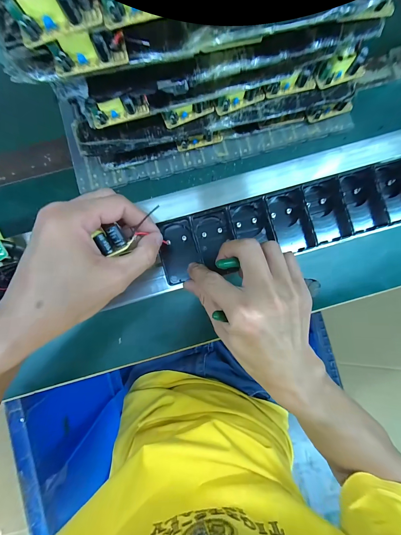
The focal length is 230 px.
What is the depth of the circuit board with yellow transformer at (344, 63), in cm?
27.7
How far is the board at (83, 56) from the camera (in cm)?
19.0
